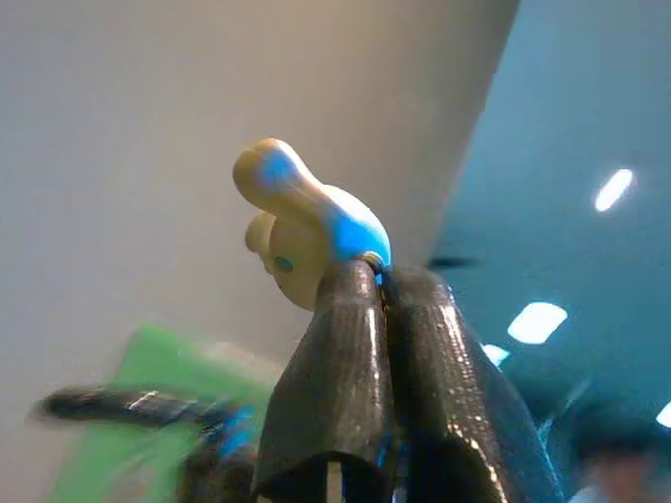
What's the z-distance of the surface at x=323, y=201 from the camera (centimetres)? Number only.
11.2
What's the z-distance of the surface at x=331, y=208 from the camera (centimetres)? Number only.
11.1
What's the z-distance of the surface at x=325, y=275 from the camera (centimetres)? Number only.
9.7
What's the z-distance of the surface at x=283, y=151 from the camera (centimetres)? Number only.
11.5
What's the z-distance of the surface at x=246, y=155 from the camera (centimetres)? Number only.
11.8
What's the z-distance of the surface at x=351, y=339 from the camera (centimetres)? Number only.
6.5
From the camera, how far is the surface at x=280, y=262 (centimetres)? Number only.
11.7
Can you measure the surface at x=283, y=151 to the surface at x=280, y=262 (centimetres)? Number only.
2.6
